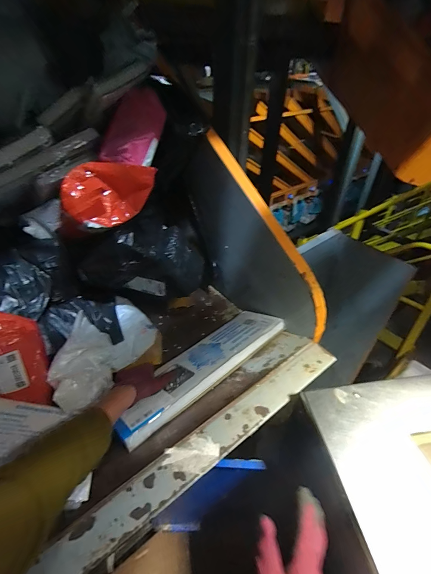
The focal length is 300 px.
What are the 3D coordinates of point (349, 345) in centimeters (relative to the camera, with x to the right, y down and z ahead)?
(69.6, 30.1, 154.0)

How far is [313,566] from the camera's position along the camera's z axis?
0.35 meters

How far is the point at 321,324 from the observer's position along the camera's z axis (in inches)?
29.16

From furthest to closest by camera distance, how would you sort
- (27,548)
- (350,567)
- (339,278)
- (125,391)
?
(339,278) > (350,567) > (125,391) > (27,548)

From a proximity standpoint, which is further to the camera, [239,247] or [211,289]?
[211,289]

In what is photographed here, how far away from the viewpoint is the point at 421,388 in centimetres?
60.4

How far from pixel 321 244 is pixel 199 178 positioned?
2.441 ft

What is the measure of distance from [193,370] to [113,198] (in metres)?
0.41

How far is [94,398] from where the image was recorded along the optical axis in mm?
583

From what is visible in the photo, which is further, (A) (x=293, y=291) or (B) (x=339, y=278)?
(B) (x=339, y=278)

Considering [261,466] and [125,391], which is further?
[261,466]

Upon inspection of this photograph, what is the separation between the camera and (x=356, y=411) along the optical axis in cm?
55.8

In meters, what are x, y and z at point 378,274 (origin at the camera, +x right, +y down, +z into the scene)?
(0.742, -0.057, 1.355)

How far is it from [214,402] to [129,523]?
0.24 meters

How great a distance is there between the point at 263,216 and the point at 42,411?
0.62 meters

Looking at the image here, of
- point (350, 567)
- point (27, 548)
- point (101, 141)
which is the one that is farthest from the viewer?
point (350, 567)

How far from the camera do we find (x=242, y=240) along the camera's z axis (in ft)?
2.78

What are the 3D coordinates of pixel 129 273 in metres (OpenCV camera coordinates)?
(-0.205, -0.032, 0.705)

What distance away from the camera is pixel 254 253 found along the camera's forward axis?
2.797 ft

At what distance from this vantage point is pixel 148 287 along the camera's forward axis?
83.1cm

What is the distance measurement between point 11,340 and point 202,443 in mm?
377

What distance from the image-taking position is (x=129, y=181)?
1.949 feet

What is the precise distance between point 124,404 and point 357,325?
4.207 ft
